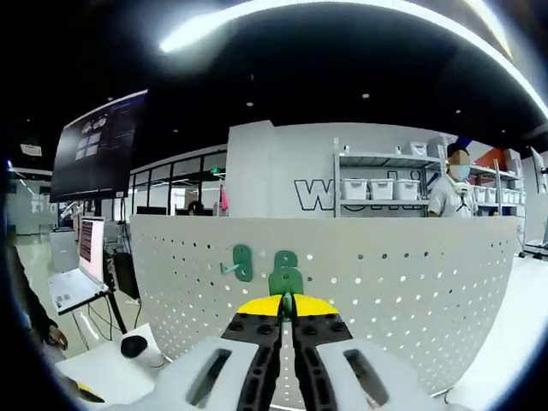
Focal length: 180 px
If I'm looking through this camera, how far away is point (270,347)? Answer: Maybe 5.3 cm.
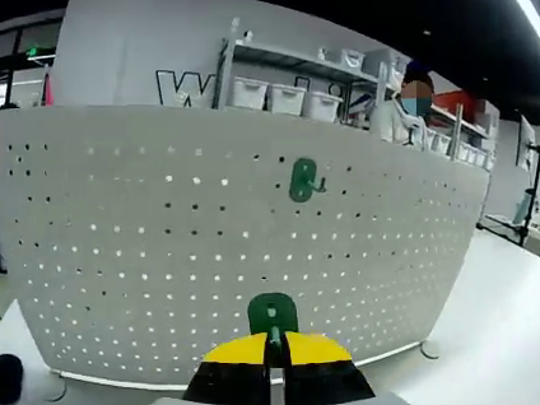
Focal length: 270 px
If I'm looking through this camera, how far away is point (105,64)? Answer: Maybe 197.9 cm.
